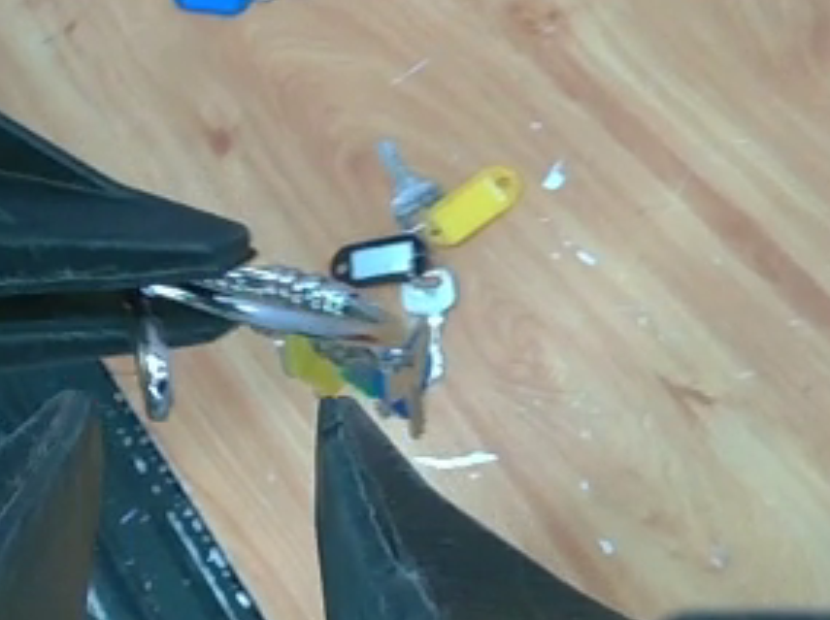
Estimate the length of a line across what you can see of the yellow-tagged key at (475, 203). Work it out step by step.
Physical size: about 5.1 cm
Opposite edges: (427, 238), (517, 174)
Apparent size = sqrt((517 - 427)^2 + (238 - 174)^2) = 110 px
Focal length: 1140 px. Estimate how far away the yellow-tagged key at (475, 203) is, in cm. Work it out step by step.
Distance = focal length * physical size / apparent size = 1140 * 5.1 / 110 = 52.9 cm
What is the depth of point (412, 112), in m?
0.561
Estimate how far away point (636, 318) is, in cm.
48.8
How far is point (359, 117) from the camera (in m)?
0.571
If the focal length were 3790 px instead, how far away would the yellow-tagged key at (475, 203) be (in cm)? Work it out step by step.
Distance = focal length * physical size / apparent size = 3790 * 5.1 / 110 = 175.7 cm
